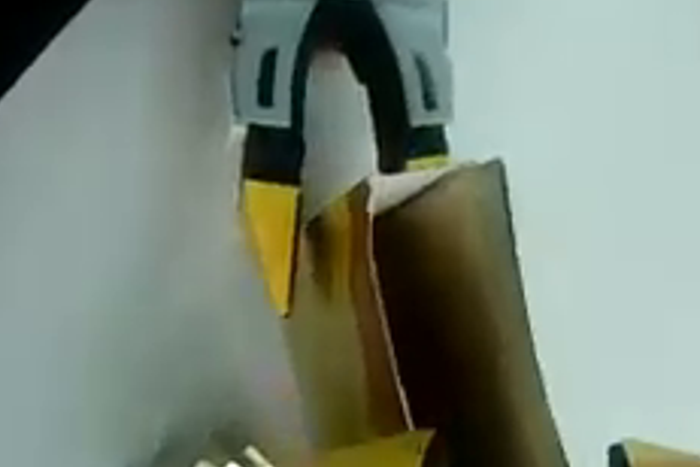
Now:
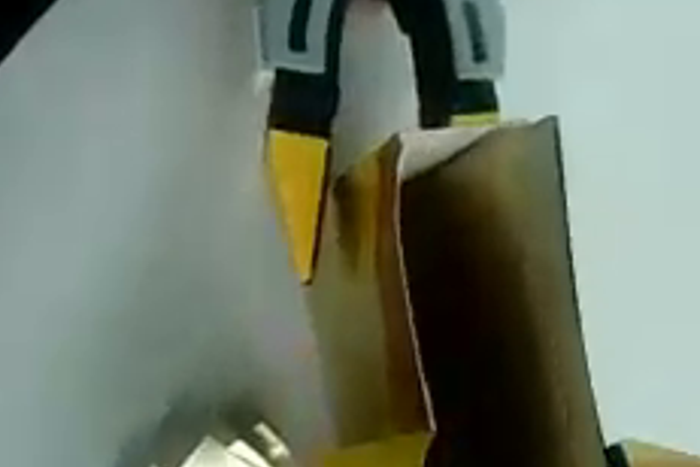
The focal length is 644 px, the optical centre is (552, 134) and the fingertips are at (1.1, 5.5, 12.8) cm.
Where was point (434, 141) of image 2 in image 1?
[393, 184]
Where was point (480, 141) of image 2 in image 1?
[434, 183]
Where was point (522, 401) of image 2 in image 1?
[486, 419]
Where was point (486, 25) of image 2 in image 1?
[435, 75]
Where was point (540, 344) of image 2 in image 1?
[500, 367]
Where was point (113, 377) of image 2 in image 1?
[108, 411]
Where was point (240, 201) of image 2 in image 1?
[219, 244]
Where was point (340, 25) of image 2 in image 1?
[304, 81]
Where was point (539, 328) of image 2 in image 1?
[498, 353]
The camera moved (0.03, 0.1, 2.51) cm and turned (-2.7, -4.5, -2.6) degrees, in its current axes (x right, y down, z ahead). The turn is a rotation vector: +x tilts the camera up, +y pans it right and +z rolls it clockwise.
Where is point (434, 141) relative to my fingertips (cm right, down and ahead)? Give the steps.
In image 1: (393, 184)
Lens distortion: too large to triangulate
Depth ≈ 16.2 cm
Right of the camera = (x - centre x) × depth / focal length = (434 - 552) × 16.2 / 644 = -3.0 cm
Down from the camera = (y - centre y) × depth / focal length = (141 - 134) × 16.2 / 644 = 0.2 cm
From the fingertips = (right, down, depth) - fingertips = (-3.0, 0.2, 16.2) - (1.1, 5.5, 12.8) = (-4.1, -5.3, 3.4) cm
Between the fingers? no
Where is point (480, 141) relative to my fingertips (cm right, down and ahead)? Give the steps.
In image 1: (434, 183)
Lens distortion: small
Without the rotation = (434, 183) rotated by (2.7, 4.5, 2.6) degrees = (484, 148)
Parallax in y = 148 - 141 = 7 px, too small to triangulate
Depth ≈ 16.4 cm
Right of the camera = (x - centre x) × depth / focal length = (480 - 552) × 16.4 / 644 = -1.8 cm
Down from the camera = (y - centre y) × depth / focal length = (141 - 134) × 16.4 / 644 = 0.2 cm
From the fingertips = (right, down, depth) - fingertips = (-1.8, 0.2, 16.4) - (1.1, 5.5, 12.8) = (-2.9, -5.3, 3.6) cm
Between the fingers? no
